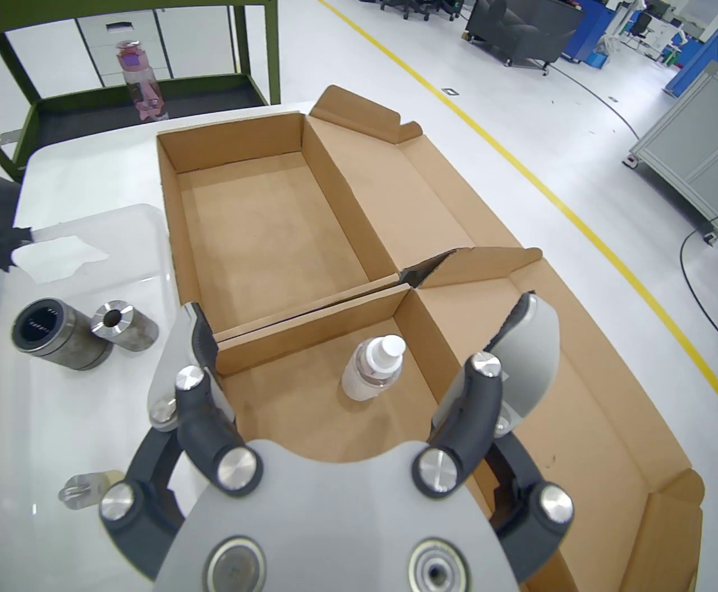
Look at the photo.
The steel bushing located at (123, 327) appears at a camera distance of 9.6 in.
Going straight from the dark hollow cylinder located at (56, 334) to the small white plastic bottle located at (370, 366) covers 10.6 in.
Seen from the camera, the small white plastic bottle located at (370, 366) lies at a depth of 7.4 in.
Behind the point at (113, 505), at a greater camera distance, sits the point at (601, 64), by 138.8 in.
